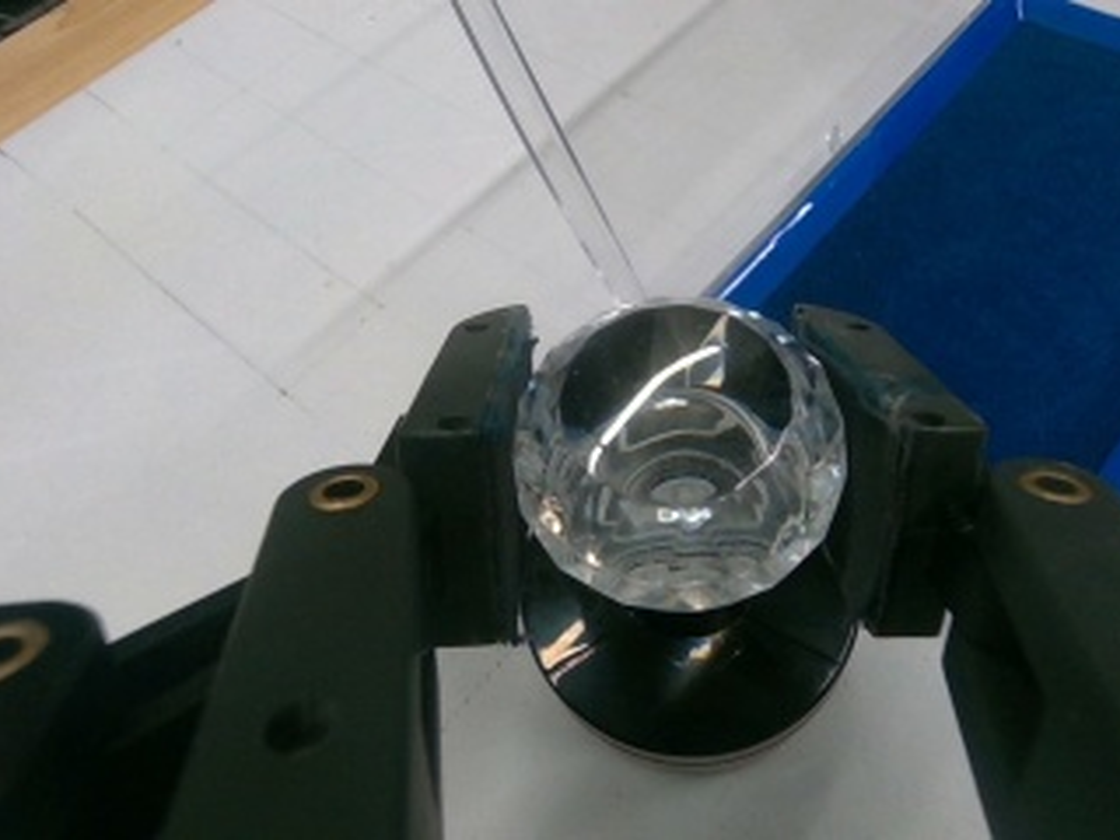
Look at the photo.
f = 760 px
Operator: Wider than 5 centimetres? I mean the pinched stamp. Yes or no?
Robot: No.
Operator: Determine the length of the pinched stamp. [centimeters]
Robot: About 6.3 centimetres.
